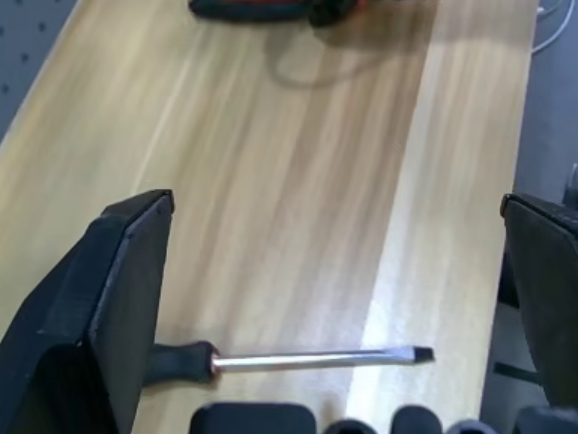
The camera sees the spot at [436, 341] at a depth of 0.259 metres.
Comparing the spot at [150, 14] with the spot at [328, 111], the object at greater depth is the spot at [150, 14].
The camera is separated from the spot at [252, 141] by 0.318 metres.
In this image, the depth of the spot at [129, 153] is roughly 0.331 metres.
